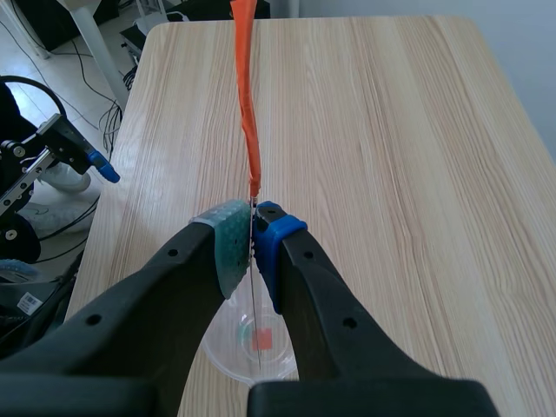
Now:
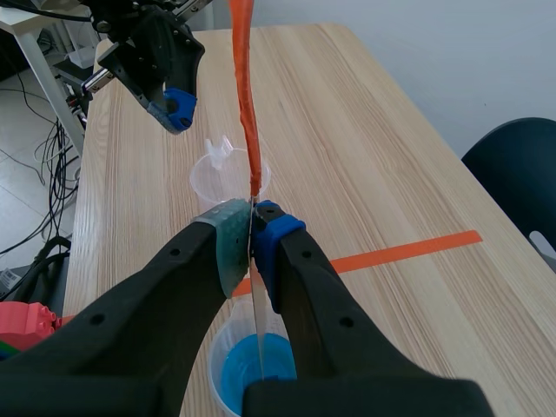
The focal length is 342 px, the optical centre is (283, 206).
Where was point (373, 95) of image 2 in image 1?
[495, 143]
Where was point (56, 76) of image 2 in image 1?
[119, 47]
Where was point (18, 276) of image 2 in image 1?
[39, 301]
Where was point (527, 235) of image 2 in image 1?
out of view
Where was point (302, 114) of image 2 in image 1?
[387, 166]
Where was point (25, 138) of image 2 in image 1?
[98, 98]
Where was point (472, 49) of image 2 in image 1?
out of view
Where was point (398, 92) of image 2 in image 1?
[535, 143]
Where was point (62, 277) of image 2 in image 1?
hidden
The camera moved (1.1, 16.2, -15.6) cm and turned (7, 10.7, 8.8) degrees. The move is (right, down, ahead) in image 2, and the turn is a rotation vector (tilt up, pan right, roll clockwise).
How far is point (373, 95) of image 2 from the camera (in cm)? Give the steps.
Match in image 1: (495, 143)
Lens distortion: small
Corrected for the turn = (495, 143) rotated by (-7, -10.7, -8.8) degrees = (405, 165)
Disparity in y = 165 - 95 = 70 px
Pixels from centre = 165 - 206 = -41 px
Depth = (focal length · move down - pixels from centre · move ahead) / disparity = (342 · 16.2 - (-41) · (-15.6)) / 70 = (5540.4 - 639.6) / 70 = 4900.8 / 70 = 70.0 cm
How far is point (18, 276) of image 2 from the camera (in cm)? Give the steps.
Match in image 1: (39, 301)
Lens distortion: small
Corrected for the turn = (39, 301) rotated by (-7, -10.7, -8.8) degrees = (-65, 421)
Disparity in y = 421 - 276 = 145 px
Pixels from centre = 421 - 206 = 215 px
Depth = (focal length · move down - pixels from centre · move ahead) / disparity = (342 · 16.2 - 215 · (-15.6)) / 145 = (5540.4 - (-3354)) / 145 = 8894.4 / 145 = 61.3 cm
